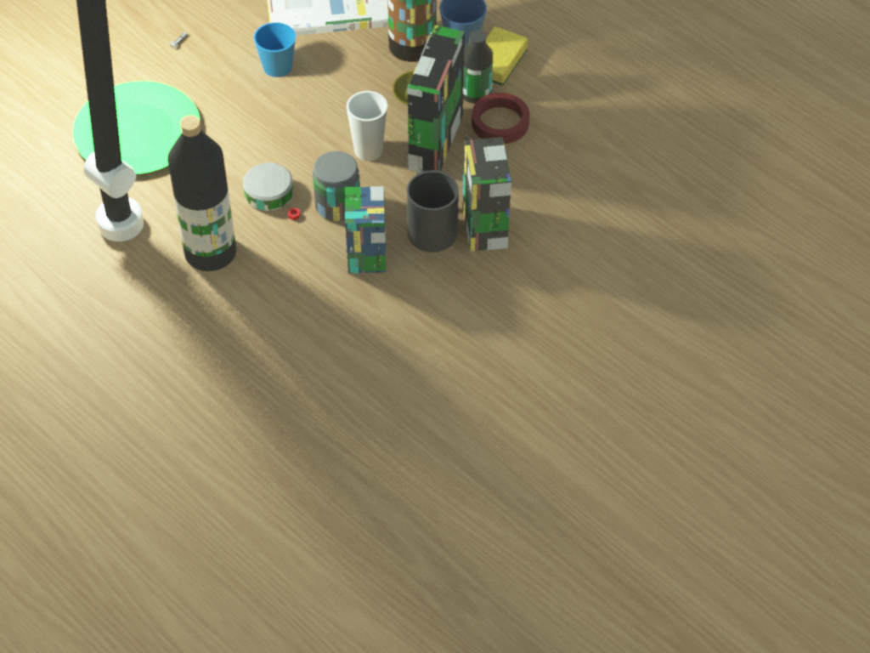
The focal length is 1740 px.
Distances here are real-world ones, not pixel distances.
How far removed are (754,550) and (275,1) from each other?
54.54 inches

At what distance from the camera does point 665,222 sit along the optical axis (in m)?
2.948

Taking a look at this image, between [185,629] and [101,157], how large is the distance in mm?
779

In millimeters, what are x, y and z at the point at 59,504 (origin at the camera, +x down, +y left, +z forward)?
(268, 564, 2614)

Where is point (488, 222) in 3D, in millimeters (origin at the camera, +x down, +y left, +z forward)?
(-171, -87, 2852)

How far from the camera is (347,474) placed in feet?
8.686

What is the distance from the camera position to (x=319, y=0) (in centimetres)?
324.4

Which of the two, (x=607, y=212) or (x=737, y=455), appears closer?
(x=737, y=455)

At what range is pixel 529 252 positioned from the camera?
290.8 cm

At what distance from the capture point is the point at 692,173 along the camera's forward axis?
9.888 ft

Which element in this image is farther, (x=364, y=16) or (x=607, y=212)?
(x=364, y=16)

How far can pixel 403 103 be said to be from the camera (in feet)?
10.136

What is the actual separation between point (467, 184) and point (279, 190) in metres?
0.330

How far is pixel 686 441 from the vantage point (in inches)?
105.72

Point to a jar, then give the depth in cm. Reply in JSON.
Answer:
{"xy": [334, 183], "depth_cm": 286.9}

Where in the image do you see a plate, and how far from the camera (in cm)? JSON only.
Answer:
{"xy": [141, 123], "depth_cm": 307.4}

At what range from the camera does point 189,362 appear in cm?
277.1

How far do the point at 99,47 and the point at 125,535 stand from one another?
729 mm
